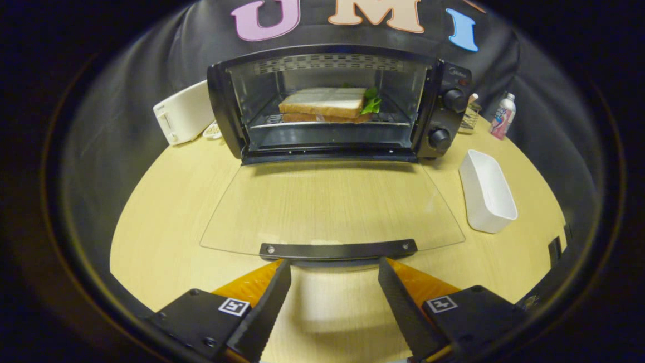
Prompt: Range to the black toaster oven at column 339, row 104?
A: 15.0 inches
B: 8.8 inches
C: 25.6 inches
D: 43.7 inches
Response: B: 8.8 inches

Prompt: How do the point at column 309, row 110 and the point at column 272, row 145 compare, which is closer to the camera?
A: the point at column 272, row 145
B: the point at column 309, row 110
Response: B: the point at column 309, row 110

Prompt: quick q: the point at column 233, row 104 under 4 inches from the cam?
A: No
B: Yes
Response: A: No

